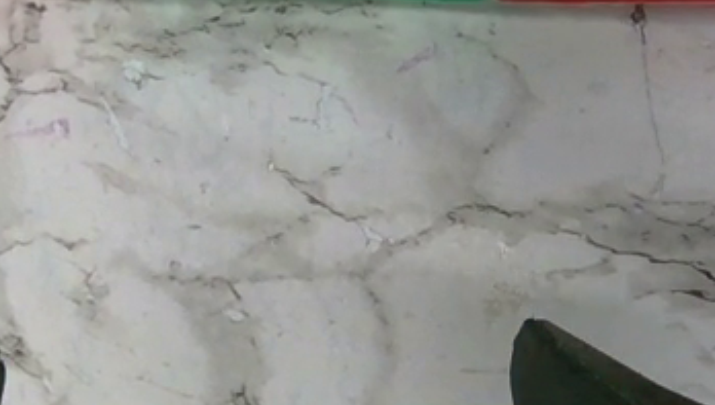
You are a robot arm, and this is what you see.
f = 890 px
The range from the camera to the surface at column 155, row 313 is 26 cm.
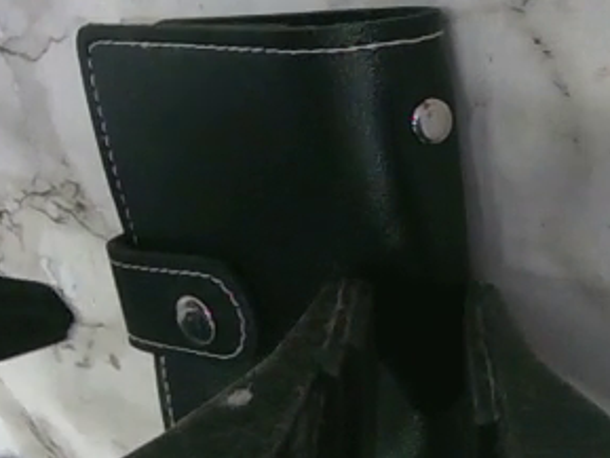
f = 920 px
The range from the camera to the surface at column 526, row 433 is 8 cm.
